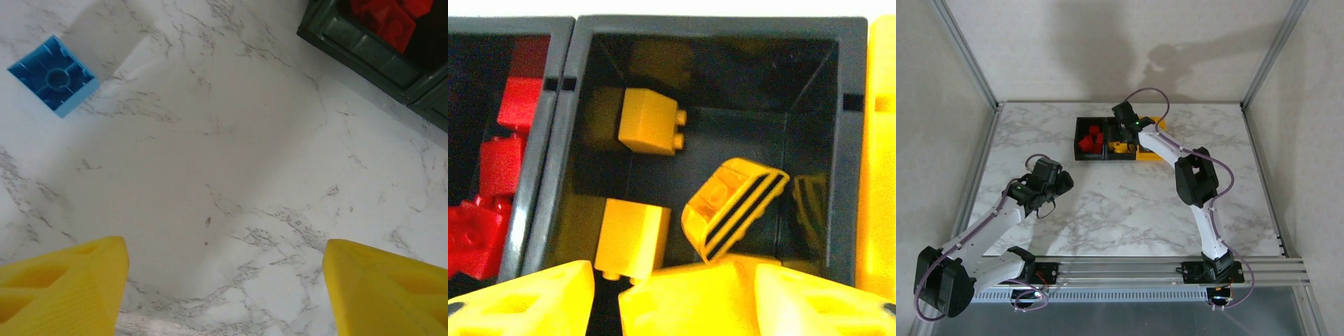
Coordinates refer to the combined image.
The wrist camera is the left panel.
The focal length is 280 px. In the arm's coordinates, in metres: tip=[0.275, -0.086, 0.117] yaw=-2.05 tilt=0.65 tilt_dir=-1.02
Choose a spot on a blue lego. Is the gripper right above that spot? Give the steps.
Blue lego: pixel (53, 75)
Going straight down, the gripper lands at: (171, 211)
Offset right in the picture: about -0.073 m
Offset up in the picture: about 0.085 m
Picture right, in the arm's axes = (cos(yaw), sin(yaw)) = (cos(-2.05), sin(-2.05)) = (-0.461, -0.887)
Picture up, in the arm's axes = (-sin(yaw), cos(yaw)) = (0.887, -0.461)
Move = offset right * picture right + offset up * picture up = -0.073 * (-0.461, -0.887) + 0.085 * (0.887, -0.461) = (0.109, 0.026) m
Goal = tip + move = (0.275, -0.086) + (0.109, 0.026) = (0.384, -0.060) m
Distance to move = sqrt(0.109^2 + 0.026^2) = 0.112 m
Lined up (within 0.02 m)? 0.112 >= 0.02, so no
